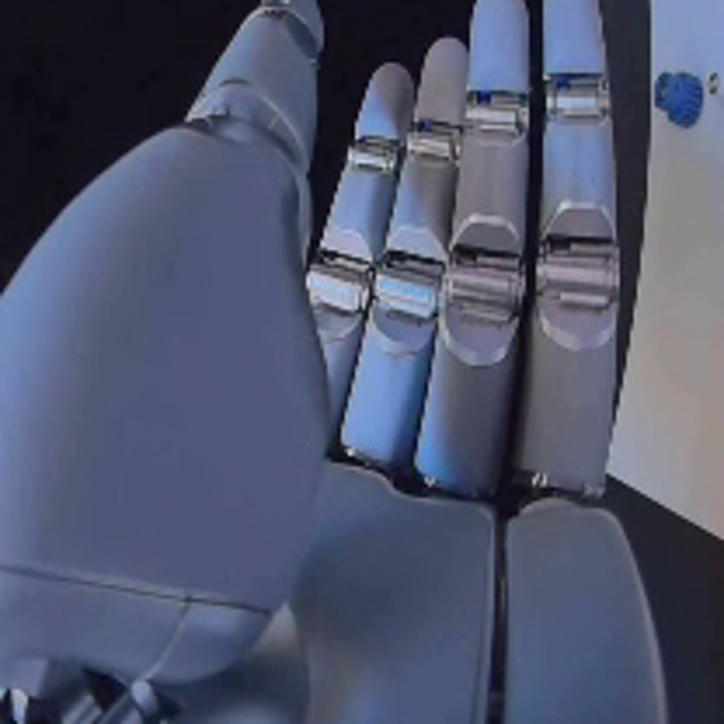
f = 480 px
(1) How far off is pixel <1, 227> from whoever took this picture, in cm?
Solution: Roughly 53.7cm from the viewpoint.
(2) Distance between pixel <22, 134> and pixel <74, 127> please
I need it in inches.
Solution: That's roughly 3.8in.
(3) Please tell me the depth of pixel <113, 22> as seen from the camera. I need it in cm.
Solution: The depth is 52.4cm.
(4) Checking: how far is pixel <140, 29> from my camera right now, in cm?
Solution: The camera is 52.7cm from pixel <140, 29>.
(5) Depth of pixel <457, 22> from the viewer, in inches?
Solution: Roughly 21.5in.
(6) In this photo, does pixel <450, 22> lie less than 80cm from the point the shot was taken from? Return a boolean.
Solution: true
